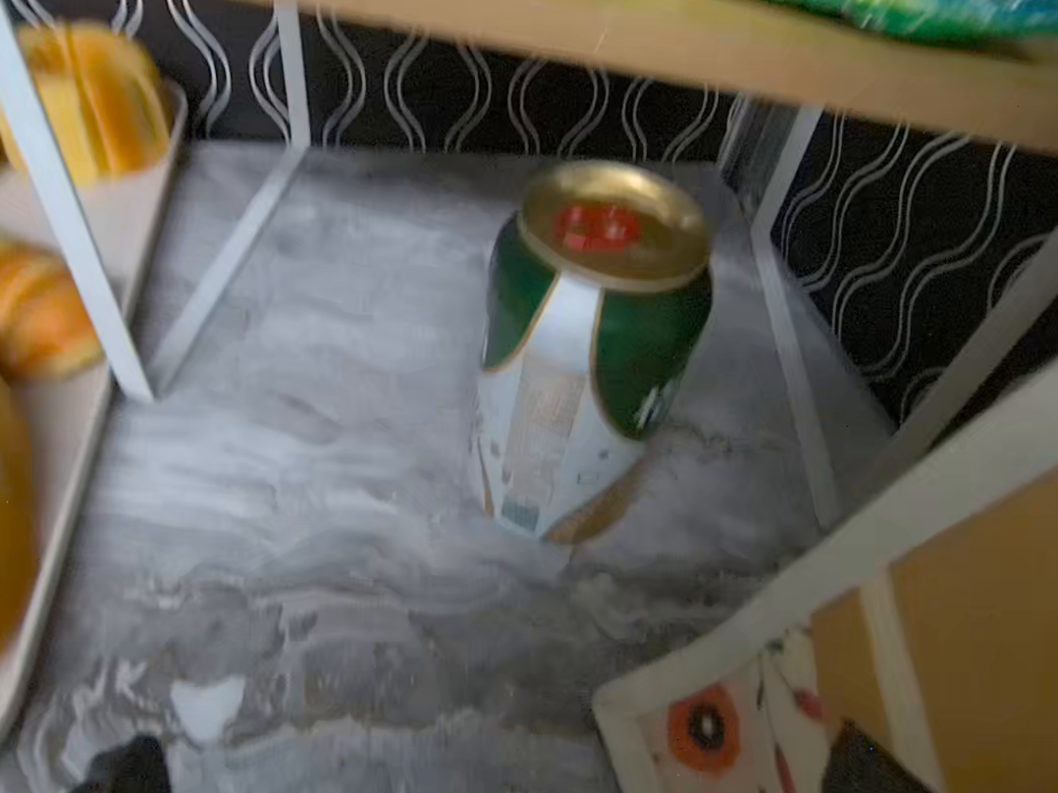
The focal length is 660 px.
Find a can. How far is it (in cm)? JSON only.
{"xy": [591, 346], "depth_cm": 17.4}
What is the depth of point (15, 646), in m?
0.190
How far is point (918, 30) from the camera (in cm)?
15.3
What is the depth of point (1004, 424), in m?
0.103
